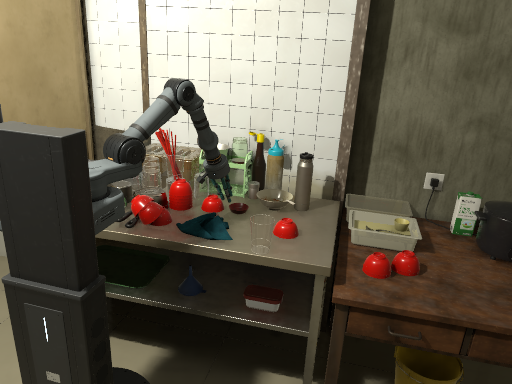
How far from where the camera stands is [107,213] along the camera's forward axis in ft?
3.94

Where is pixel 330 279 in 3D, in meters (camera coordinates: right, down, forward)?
(0.399, 0.469, 2.205)

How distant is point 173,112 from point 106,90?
0.94 meters

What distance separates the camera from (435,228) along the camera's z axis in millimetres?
1989

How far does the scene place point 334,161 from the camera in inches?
78.24

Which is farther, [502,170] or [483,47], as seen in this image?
[502,170]

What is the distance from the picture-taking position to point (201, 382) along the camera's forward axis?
194.5 cm

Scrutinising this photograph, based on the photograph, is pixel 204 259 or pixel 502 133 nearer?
pixel 502 133

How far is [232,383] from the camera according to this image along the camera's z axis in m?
1.95

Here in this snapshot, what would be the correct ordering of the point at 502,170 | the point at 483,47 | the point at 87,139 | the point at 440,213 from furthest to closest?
1. the point at 87,139
2. the point at 440,213
3. the point at 502,170
4. the point at 483,47

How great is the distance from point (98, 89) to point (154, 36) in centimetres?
43.1

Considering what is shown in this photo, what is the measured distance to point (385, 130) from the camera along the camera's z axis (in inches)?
79.03

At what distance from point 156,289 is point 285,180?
81.3 centimetres

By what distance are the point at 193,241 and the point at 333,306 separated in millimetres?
1111

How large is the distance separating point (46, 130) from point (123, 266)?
1.19 m

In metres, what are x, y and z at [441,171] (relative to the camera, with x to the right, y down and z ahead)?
(0.906, -0.100, 2.009)

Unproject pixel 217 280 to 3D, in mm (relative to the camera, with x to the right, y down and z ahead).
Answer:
(-187, 430, 1998)

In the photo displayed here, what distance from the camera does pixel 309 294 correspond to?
1928mm

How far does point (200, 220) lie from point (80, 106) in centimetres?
100.4

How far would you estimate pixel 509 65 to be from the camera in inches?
70.68

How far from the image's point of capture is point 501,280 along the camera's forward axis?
156.7 cm

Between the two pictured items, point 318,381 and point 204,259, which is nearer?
point 318,381

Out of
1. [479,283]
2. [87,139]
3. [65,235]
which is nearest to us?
[65,235]
